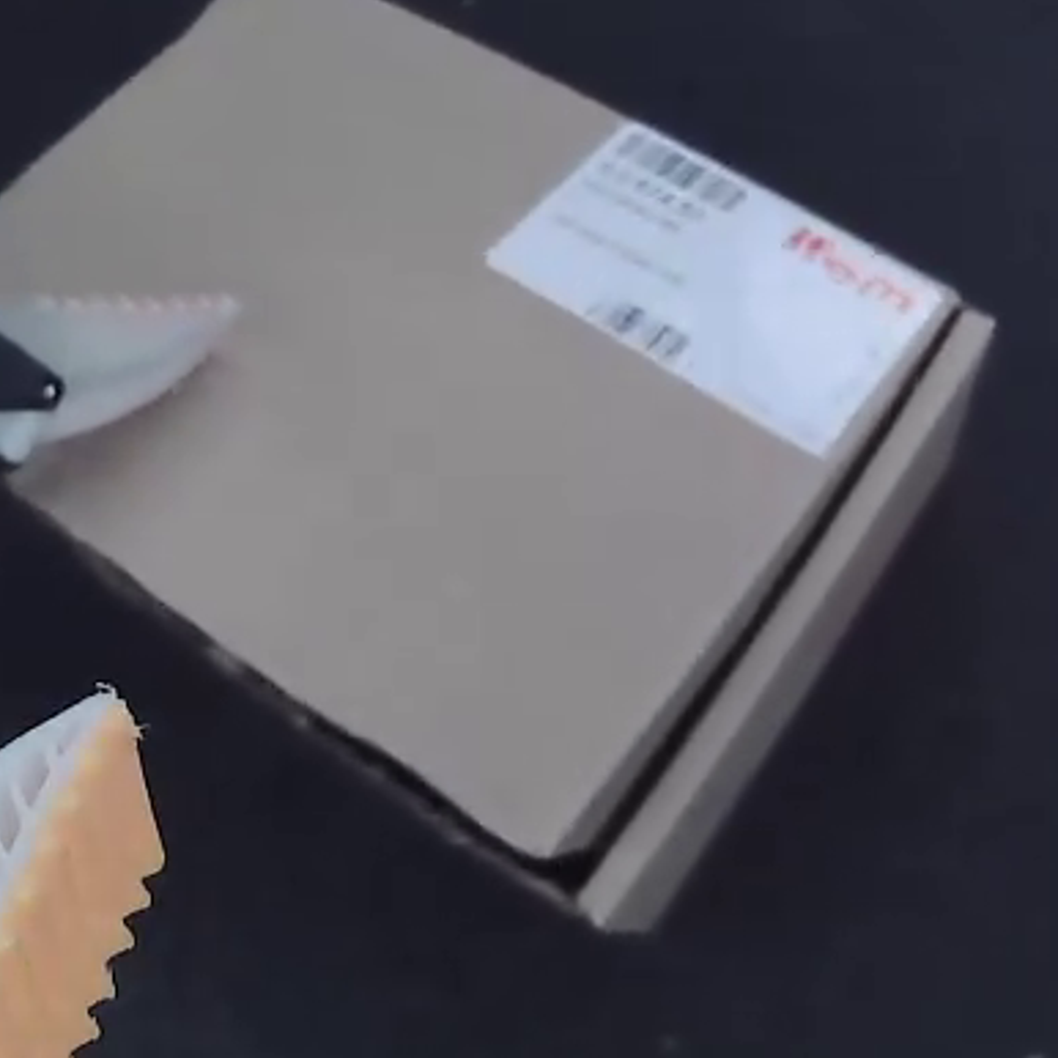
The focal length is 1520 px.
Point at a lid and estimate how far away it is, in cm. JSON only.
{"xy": [439, 437], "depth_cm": 26.0}
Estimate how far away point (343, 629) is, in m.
0.251
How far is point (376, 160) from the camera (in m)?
0.280
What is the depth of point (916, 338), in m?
0.262
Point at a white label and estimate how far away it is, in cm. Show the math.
Location: (724, 283)
Edge pixels: (559, 185), (883, 375)
Span in pixels = √((883 - 559)² + (375 - 185)²) = 376 px
Physical span ≈ 7.0 cm
Distance from the camera = focal length × physical span / span in pixels = 1520 × 7.0 / 376 = 28.3 cm
